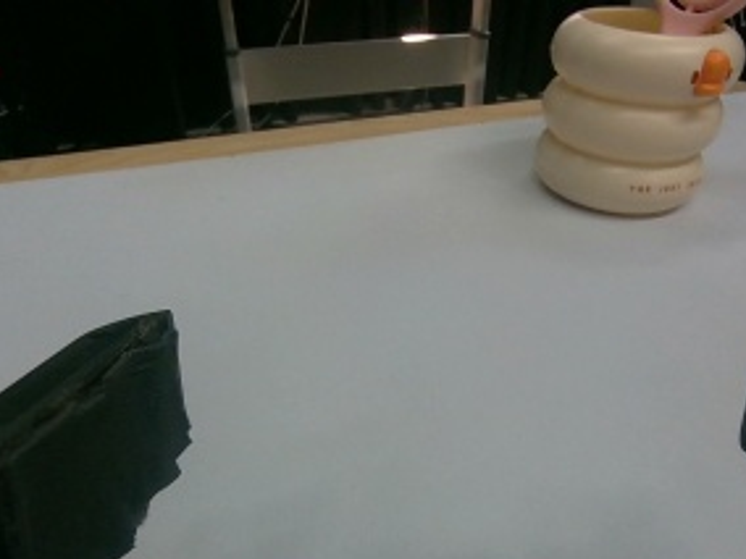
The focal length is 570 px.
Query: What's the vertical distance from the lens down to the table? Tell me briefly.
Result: The camera is at 15.8cm.
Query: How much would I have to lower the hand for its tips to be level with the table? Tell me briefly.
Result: The tips are 8.2cm up.
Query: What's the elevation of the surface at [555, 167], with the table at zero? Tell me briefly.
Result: It's 2.0cm up.
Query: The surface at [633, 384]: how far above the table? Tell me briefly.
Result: Its height is 0.0cm.
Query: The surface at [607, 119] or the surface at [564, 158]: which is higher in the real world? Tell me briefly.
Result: The surface at [607, 119] is higher.
